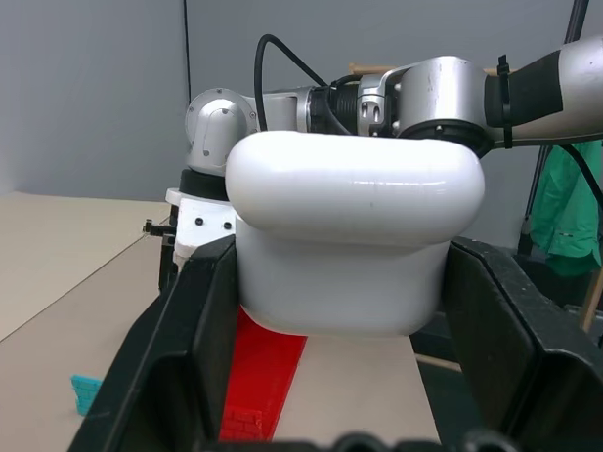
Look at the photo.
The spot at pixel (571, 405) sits 2.3 in from the camera.
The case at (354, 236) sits 3.0 in from the camera.
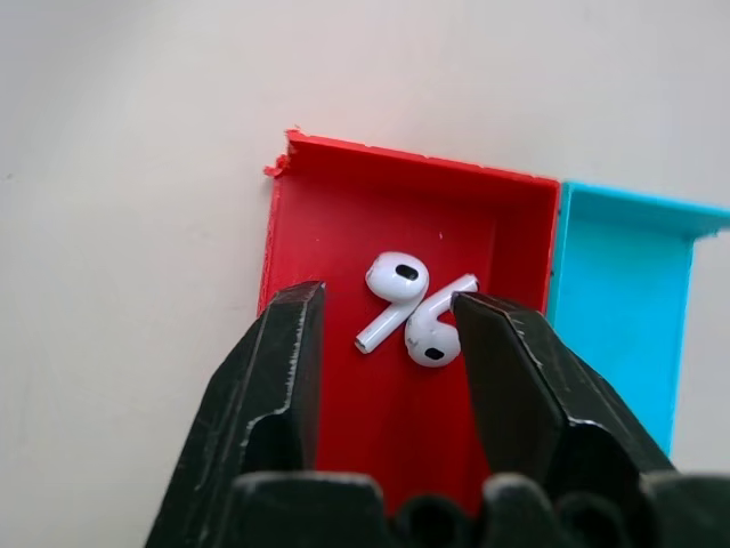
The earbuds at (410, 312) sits 5.7 in from the camera.
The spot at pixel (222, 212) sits 5.5 in from the camera.
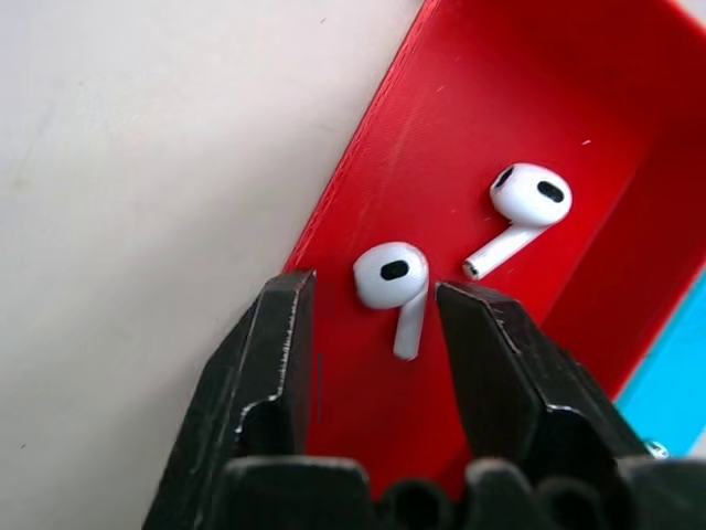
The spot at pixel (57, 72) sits 3.7 in from the camera.
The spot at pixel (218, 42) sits 3.9 in from the camera.
